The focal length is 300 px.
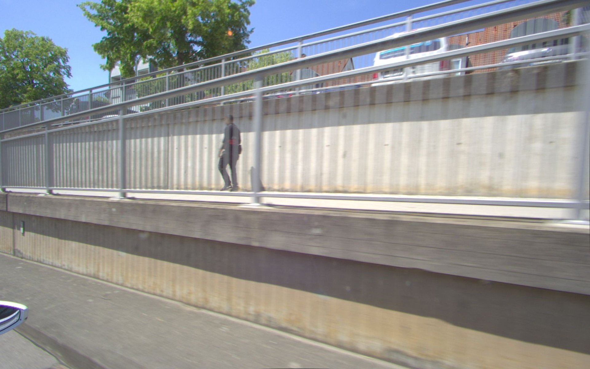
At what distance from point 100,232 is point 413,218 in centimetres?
442

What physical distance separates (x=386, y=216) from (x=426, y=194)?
3543mm

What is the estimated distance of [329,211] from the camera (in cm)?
271

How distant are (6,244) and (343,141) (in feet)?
25.2

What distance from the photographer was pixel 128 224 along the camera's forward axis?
391 cm

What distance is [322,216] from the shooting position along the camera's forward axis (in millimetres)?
2479

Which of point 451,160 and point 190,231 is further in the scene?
point 451,160

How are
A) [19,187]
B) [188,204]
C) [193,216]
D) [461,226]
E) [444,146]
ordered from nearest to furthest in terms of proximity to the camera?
[461,226] → [193,216] → [188,204] → [444,146] → [19,187]

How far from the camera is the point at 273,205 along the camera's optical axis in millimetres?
3128

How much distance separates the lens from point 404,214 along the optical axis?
8.28ft

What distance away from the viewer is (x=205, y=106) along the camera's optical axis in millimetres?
3401

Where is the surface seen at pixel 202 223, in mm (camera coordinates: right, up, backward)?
(-969, -338, -3164)

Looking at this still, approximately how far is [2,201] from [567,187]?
10387 millimetres

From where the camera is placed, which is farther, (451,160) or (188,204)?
(451,160)

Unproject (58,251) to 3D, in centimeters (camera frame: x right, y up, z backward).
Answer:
(-413, -102, -525)

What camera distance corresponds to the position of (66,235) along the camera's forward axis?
5.06 m

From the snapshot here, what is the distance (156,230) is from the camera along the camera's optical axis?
11.8 ft

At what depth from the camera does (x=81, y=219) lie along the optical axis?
457cm

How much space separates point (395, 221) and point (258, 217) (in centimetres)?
123

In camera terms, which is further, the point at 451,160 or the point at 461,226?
the point at 451,160

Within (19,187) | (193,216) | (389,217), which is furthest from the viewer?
(19,187)

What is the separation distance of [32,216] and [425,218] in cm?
709

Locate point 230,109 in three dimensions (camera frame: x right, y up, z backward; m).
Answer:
(-0.68, 0.81, -3.15)
